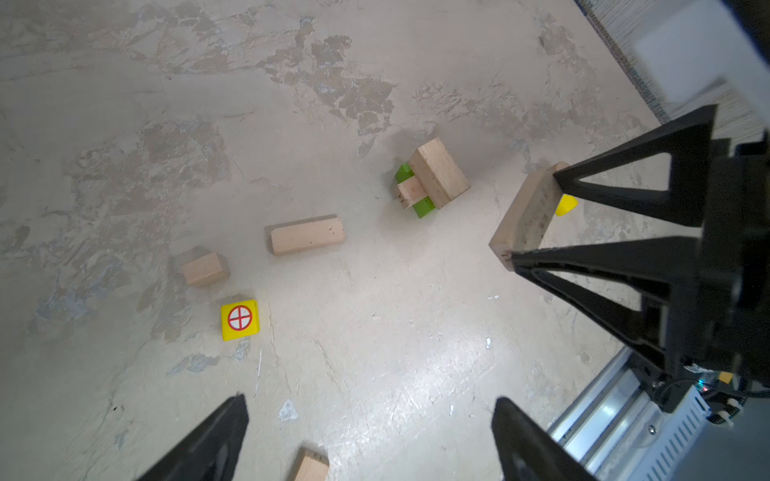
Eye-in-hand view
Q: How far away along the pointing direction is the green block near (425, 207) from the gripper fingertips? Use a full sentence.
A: Along where the gripper points, the separation between its tips and the green block near (425, 207) is 22.8 centimeters.
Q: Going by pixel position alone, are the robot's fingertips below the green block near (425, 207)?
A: Yes.
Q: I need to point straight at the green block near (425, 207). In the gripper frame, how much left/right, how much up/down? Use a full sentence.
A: Aligning the claw with the green block near (425, 207) in the gripper frame takes 6.8 centimeters to the right and 2.8 centimeters down.
